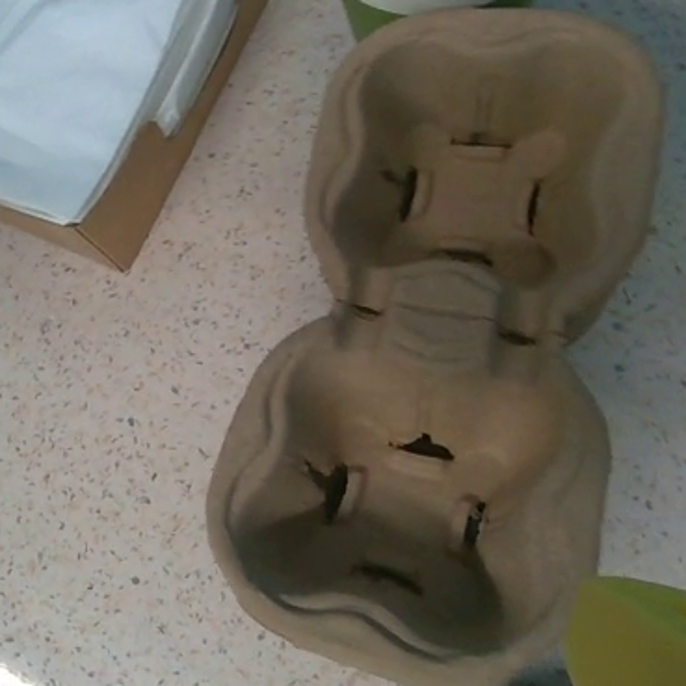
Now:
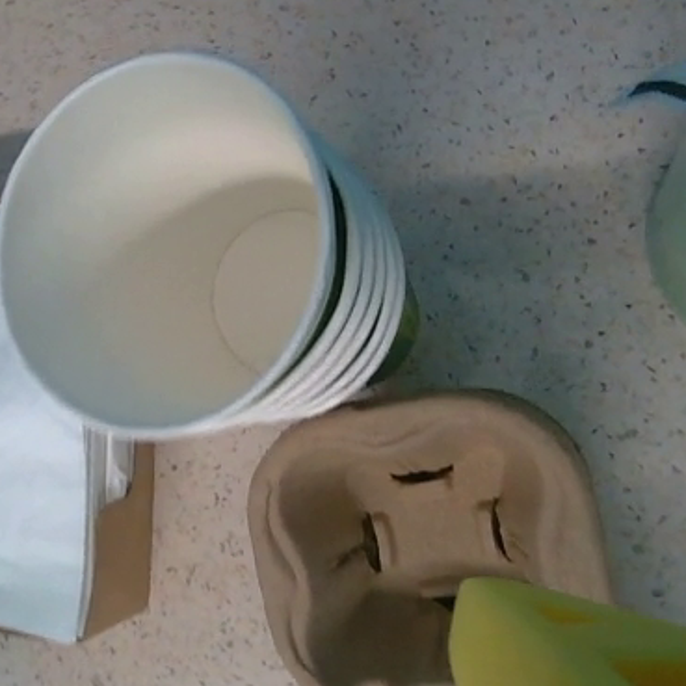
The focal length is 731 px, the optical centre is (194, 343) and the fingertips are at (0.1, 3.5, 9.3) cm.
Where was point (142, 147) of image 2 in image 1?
out of view
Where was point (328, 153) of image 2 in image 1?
out of view
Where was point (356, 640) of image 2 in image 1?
[370, 242]
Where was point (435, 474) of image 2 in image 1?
[496, 144]
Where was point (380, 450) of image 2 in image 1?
[482, 51]
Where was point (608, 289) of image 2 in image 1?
[680, 108]
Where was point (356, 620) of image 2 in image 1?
[375, 230]
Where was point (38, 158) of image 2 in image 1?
out of view
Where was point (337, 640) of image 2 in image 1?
[357, 229]
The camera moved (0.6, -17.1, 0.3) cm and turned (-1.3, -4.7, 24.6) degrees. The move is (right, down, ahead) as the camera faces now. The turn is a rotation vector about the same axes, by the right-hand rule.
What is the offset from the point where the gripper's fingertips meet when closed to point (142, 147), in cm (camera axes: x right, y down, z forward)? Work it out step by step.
Same point in image 1: out of view, so can't triangulate
Depth by eye ≈ 19.6 cm
Right of the camera = (x - centre x) * depth / focal length = (142 - 194) * 19.6 / 731 = -1.4 cm
Down from the camera = (y - centre y) * depth / focal length = (147 - 343) * 19.6 / 731 = -5.3 cm
From the fingertips = (right, down, depth) - fingertips = (-1.4, -5.3, 19.6) - (0.1, 3.5, 9.3) = (-1.5, -8.8, 10.3) cm
Would closing now pinch that exact spot? no
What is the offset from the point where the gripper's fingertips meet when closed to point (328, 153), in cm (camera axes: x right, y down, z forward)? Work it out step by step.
Same point in image 1: out of view, so can't triangulate
Depth by eye ≈ 17.1 cm
Right of the camera = (x - centre x) * depth / focal length = (328 - 194) * 17.1 / 731 = 3.1 cm
Down from the camera = (y - centre y) * depth / focal length = (153 - 343) * 17.1 / 731 = -4.4 cm
From the fingertips = (right, down, depth) - fingertips = (3.1, -4.4, 17.1) - (0.1, 3.5, 9.3) = (3.0, -7.9, 7.8) cm
Would closing now pinch that exact spot? no
